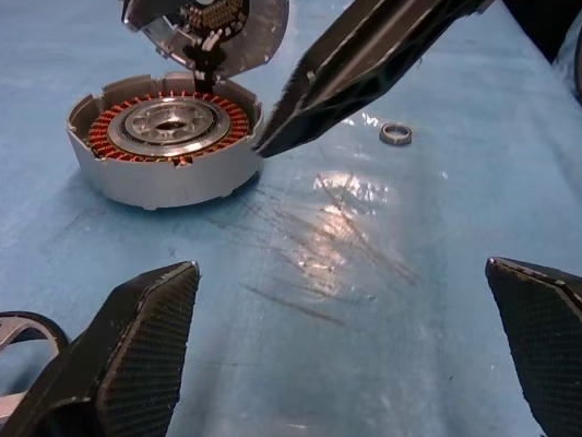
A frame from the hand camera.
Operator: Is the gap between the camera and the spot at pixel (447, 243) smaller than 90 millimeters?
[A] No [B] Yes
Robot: A
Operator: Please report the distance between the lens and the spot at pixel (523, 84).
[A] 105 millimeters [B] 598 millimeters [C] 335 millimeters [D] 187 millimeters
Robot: C
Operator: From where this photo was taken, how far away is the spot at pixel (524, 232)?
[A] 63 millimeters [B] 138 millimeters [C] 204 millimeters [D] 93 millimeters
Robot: C
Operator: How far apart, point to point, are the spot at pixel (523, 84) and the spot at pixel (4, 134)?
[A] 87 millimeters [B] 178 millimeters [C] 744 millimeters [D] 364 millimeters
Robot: D
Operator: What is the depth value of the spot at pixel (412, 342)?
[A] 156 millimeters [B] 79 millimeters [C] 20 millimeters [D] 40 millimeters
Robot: A
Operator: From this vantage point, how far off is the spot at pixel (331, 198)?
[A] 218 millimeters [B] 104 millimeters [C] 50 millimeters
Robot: A
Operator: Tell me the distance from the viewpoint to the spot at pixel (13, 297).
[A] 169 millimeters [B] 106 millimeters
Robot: A
